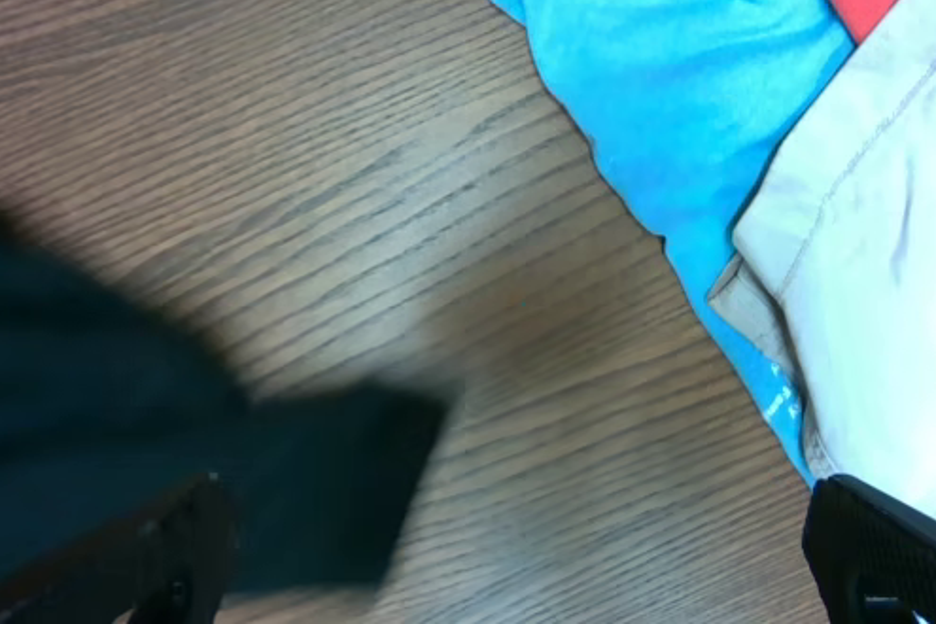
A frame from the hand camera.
How far do I shift left or right to line up with the black fabric at (86, 409)? left: 18.6 centimeters
How far does the hand have to reach forward to get level with the black fabric at (86, 409)? 14.0 centimeters
